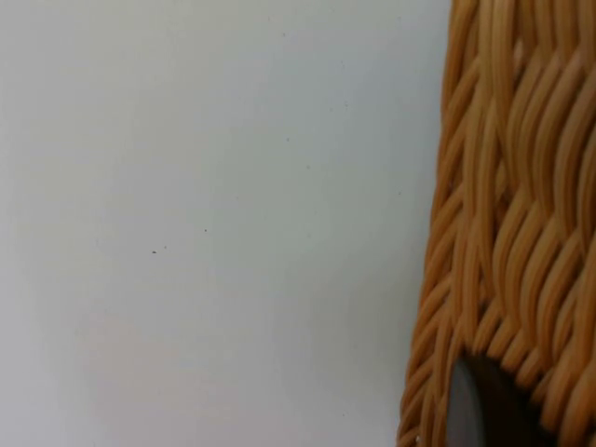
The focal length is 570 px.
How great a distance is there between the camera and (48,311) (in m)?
0.210

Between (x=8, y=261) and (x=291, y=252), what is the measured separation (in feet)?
0.357

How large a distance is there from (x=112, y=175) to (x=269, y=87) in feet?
0.226

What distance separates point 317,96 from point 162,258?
3.55 inches

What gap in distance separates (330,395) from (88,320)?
0.404 feet

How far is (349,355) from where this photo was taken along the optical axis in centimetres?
27.9

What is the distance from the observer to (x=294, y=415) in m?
0.275

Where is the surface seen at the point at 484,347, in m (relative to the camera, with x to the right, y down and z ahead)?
(0.038, 0.024, 0.119)

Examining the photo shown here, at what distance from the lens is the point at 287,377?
26.6 cm

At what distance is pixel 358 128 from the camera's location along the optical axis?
24.7 cm

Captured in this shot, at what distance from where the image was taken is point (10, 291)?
0.202m

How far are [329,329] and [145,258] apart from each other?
0.095 meters

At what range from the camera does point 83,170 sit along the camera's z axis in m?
0.202

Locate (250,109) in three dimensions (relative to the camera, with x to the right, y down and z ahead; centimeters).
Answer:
(-2.0, -4.9, 22.3)

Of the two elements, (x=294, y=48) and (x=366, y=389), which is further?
(x=366, y=389)

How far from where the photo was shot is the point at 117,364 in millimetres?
227

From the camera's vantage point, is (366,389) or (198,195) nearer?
(198,195)

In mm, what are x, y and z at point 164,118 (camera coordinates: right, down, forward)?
(-50, -42, 209)

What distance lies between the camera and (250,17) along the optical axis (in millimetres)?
212

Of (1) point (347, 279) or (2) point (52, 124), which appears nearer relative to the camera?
(2) point (52, 124)

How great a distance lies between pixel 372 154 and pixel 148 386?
13.7 cm
